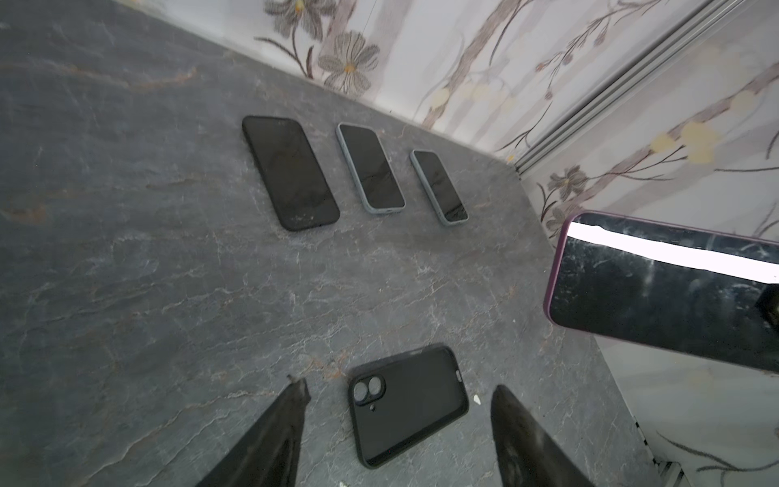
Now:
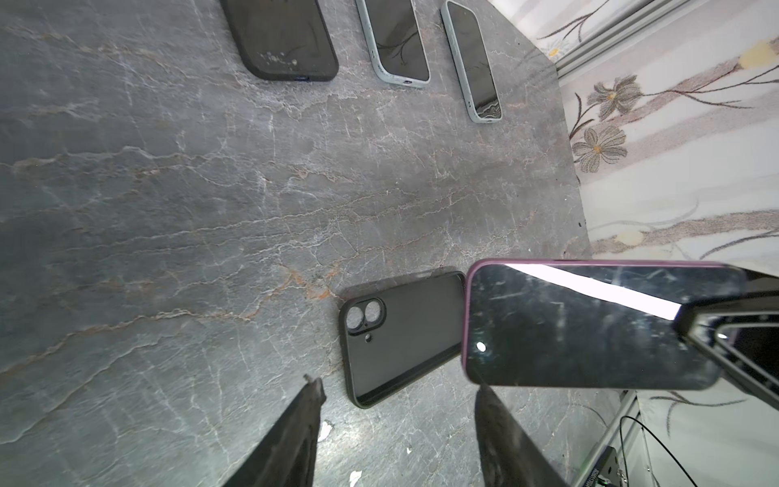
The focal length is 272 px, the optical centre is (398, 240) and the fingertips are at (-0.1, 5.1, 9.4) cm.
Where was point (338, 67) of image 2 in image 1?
[339, 213]
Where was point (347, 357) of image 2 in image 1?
[356, 425]
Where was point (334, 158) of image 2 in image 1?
[339, 273]
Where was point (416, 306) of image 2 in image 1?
[411, 379]
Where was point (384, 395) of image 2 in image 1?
[390, 458]
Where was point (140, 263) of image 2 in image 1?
[220, 360]
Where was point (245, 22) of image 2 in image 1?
[281, 201]
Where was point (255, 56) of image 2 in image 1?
[287, 220]
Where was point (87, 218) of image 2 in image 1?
[194, 335]
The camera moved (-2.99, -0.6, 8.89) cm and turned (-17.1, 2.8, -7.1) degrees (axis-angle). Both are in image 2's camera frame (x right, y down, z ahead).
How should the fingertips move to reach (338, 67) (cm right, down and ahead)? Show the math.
In image 1: (339, 213)
Lens distortion: small, but non-square pixels can throw off triangulation
Estimated depth ≈ 22.6 cm
Right of the camera ≈ -5.0 cm
Down from the camera ≈ -13.4 cm
From the fingertips = (right, down, depth) - fingertips = (-5.0, -13.4, 22.6) - (-0.1, 5.1, 9.4) = (-4.9, -18.5, 13.2) cm
Is that point where the fingertips would close? no
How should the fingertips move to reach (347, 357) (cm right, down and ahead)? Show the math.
In image 1: (356, 425)
Lens distortion: small, but non-square pixels can throw off triangulation
Estimated depth ≈ 19.3 cm
Right of the camera ≈ -3.6 cm
Down from the camera ≈ 7.8 cm
From the fingertips = (right, down, depth) - fingertips = (-3.6, 7.8, 19.3) - (-0.1, 5.1, 9.4) = (-3.5, 2.7, 9.9) cm
Is that point where the fingertips would close? no
